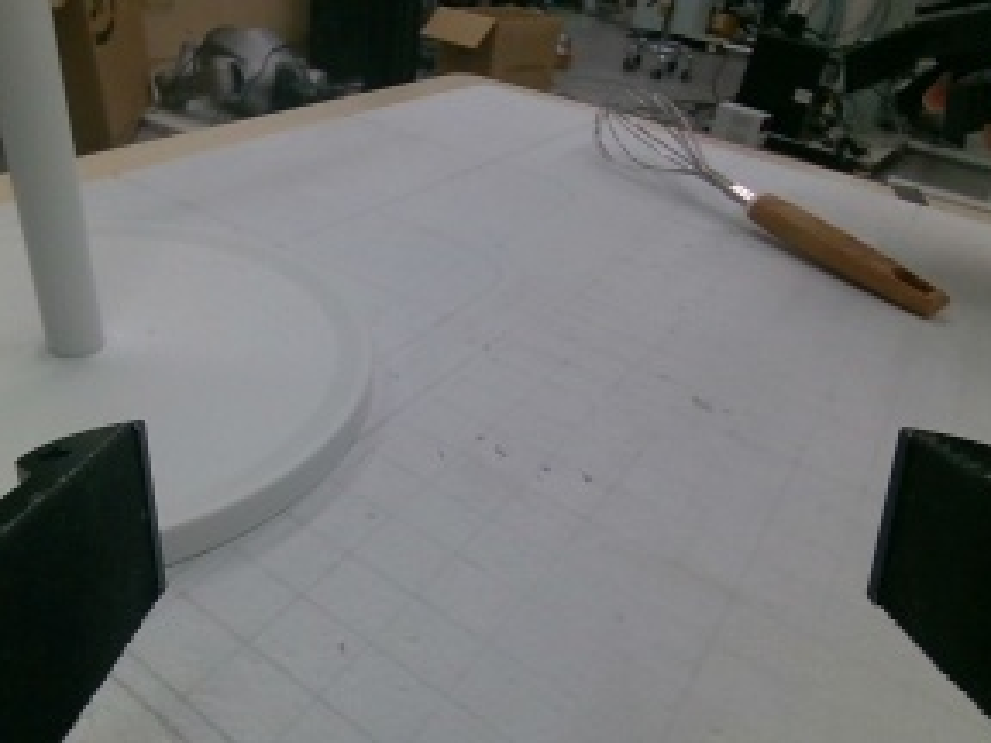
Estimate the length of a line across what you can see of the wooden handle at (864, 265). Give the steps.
Real size ~ 12.0 cm
Edges: (750, 204), (940, 307)
Apparent size = sqrt((940 - 750)**2 + (307 - 204)**2) = 216 px
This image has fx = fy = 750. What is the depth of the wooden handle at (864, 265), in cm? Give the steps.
Distance from the camera = focal length * real size / apparent size = 750 * 12.0 / 216 = 41.7 cm
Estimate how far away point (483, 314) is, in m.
0.336
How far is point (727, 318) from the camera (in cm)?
36.3
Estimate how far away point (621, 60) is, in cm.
365.0
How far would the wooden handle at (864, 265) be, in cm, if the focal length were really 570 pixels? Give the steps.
Distance from the camera = focal length * real size / apparent size = 570 * 12.0 / 216 = 31.7 cm
